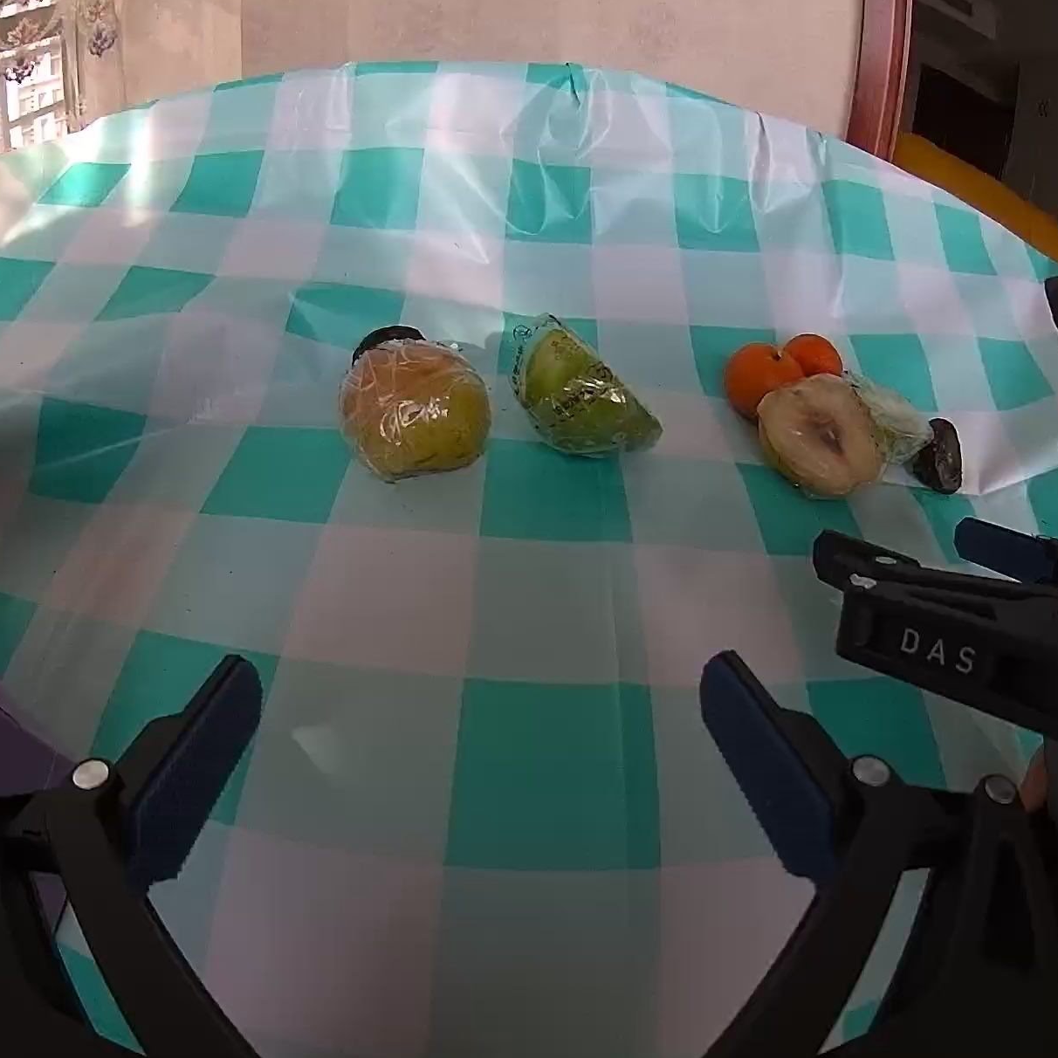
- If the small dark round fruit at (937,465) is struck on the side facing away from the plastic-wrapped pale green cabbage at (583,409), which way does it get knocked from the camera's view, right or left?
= left
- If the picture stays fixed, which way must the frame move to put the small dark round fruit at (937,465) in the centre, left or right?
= right
